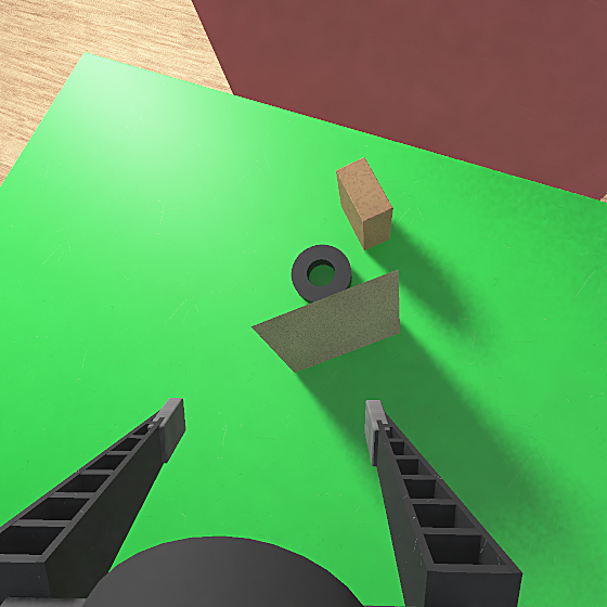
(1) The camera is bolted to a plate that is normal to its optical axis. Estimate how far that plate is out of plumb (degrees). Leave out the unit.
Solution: 73
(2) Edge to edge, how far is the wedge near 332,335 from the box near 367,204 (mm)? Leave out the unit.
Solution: 74
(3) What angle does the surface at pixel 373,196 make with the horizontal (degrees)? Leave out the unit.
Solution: 0
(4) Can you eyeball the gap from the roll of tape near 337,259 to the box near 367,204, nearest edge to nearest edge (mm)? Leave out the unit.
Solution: 23
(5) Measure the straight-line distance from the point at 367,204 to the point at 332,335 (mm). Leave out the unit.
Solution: 133
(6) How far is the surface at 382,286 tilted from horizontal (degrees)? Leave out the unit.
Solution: 78
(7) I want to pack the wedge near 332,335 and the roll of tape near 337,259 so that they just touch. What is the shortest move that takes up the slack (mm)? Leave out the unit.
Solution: 28
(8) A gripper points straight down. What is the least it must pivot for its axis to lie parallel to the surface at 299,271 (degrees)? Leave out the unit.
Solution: 90
